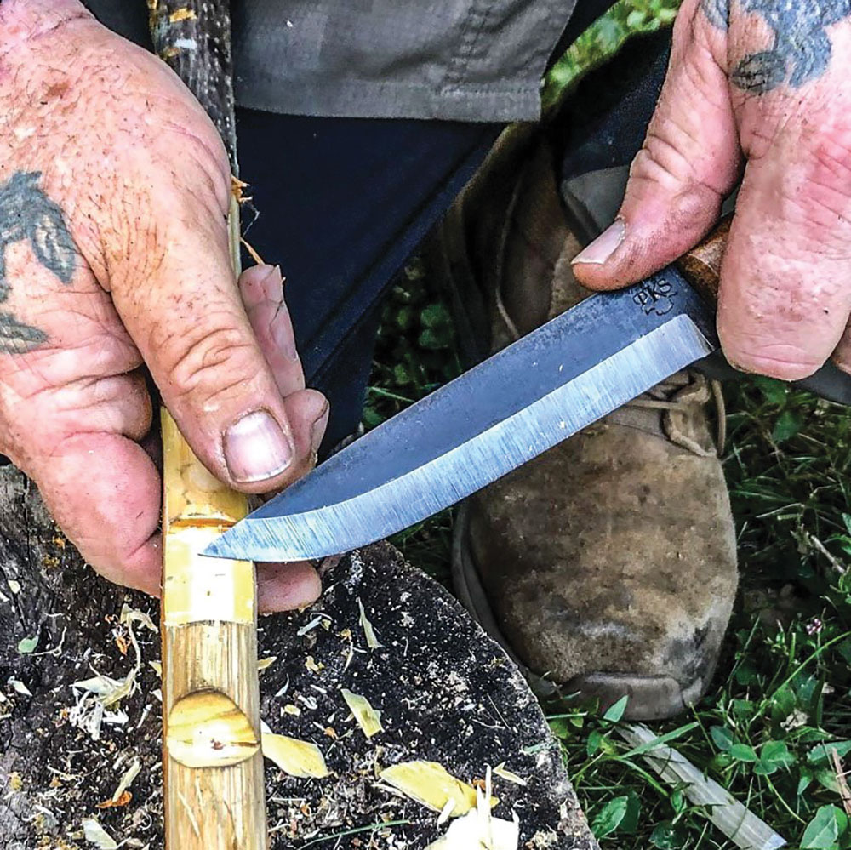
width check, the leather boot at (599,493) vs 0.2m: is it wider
Nope
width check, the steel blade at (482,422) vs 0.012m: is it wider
Yep
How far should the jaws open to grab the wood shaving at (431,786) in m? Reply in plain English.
The wood shaving at (431,786): about 0.01m.
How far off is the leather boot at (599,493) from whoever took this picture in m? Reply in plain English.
The leather boot at (599,493) sits about 0.54m away.
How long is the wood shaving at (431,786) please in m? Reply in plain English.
Around 0.03m, longest side.
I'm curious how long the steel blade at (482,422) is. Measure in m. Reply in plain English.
It comes to about 0.13m.
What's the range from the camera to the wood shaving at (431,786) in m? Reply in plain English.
0.40m from the camera.
